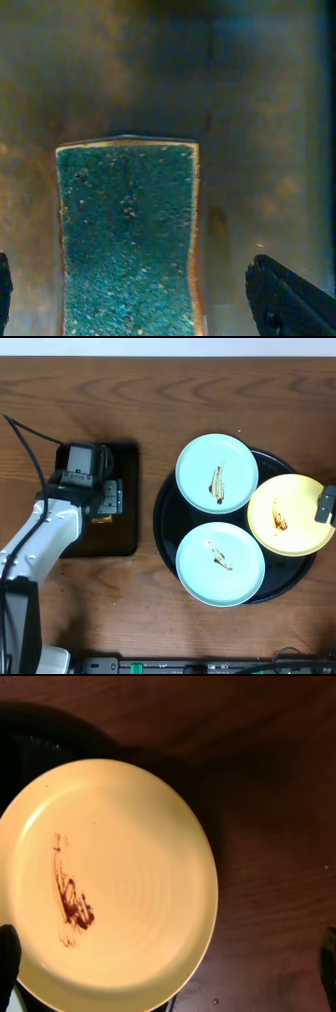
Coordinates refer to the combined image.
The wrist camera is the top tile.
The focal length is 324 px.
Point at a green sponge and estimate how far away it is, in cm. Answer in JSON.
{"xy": [127, 236], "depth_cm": 11.6}
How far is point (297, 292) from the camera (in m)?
0.070
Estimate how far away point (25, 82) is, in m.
0.146
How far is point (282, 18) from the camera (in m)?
0.142
